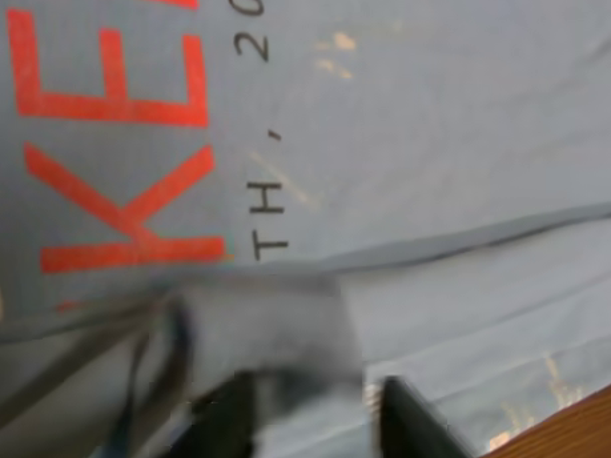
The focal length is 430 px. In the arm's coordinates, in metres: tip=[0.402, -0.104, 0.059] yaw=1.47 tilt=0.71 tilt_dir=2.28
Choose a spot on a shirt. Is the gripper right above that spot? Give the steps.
Shirt: pixel (273, 325)
Spot straight below the gripper: (224, 341)
Gap right in the picture ≈ 0.019 m
Gap up in the picture ≈ 0.005 m
Picture right, in the arm's axes = (cos(yaw), sin(yaw)) = (cos(1.47), sin(1.47)) = (0.101, 0.995)
Picture up, in the arm's axes = (-sin(yaw), cos(yaw)) = (-0.995, 0.101)
Move = gap right × picture right + gap up × picture up = 0.019 × (0.101, 0.995) + 0.005 × (-0.995, 0.101) = (-0.003, 0.019) m
New position = tip + move = (0.402, -0.104) + (-0.003, 0.019) = (0.399, -0.085) m
Length of the move = √((-0.003)² + 0.019²) = 0.019 m
Lined up (within 0.02 m)? 0.019 < 0.02, so yes
